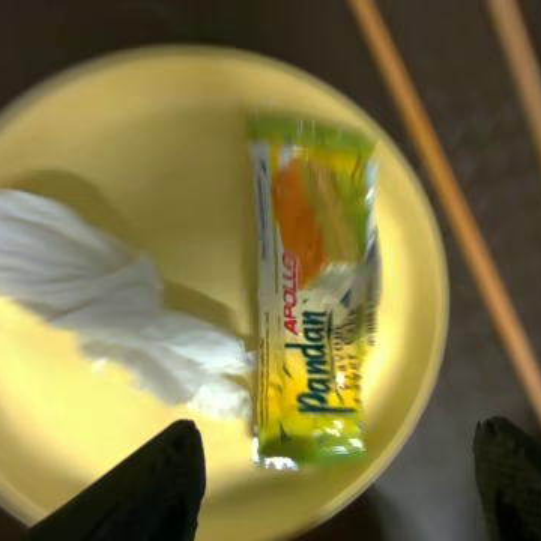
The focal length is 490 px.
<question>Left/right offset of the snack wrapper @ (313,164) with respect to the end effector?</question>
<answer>0.8 centimetres left</answer>
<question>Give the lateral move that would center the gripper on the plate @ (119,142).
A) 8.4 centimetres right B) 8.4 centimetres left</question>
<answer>B) 8.4 centimetres left</answer>
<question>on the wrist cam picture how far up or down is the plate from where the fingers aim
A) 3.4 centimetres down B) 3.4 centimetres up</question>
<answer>B) 3.4 centimetres up</answer>
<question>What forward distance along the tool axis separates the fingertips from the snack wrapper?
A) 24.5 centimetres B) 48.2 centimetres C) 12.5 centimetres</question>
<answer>C) 12.5 centimetres</answer>
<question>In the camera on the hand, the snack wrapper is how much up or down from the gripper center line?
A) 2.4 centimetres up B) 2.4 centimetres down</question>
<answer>A) 2.4 centimetres up</answer>
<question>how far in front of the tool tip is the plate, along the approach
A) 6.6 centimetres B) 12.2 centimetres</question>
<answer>B) 12.2 centimetres</answer>
